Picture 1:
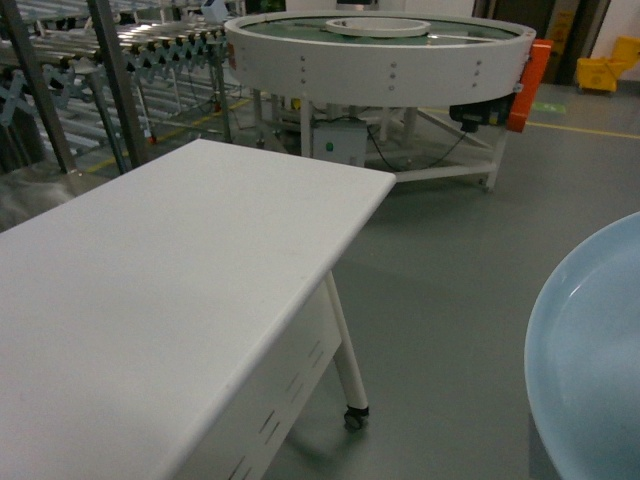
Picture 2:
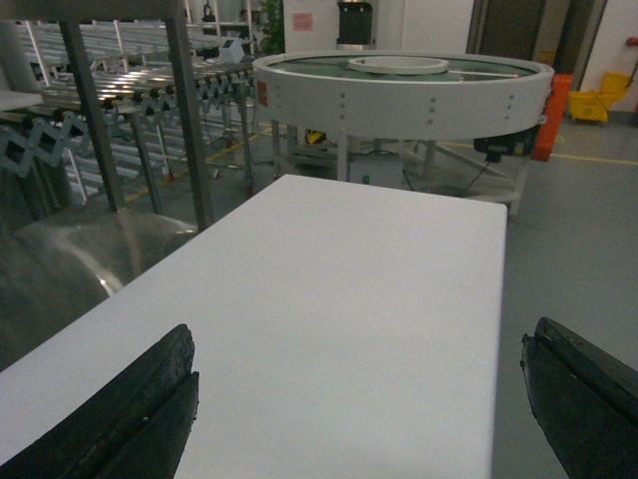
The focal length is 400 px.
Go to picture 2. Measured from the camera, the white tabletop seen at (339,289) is 22.4 inches away.
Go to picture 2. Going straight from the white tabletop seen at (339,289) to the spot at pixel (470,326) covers 7.0 inches.
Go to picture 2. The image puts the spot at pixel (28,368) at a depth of 17.1 inches.
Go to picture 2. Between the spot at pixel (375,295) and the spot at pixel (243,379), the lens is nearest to the spot at pixel (243,379).
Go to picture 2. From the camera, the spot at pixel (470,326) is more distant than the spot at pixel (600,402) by 16.6 inches.
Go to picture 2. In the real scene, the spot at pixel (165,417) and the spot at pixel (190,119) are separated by 44.6 inches, point to point.
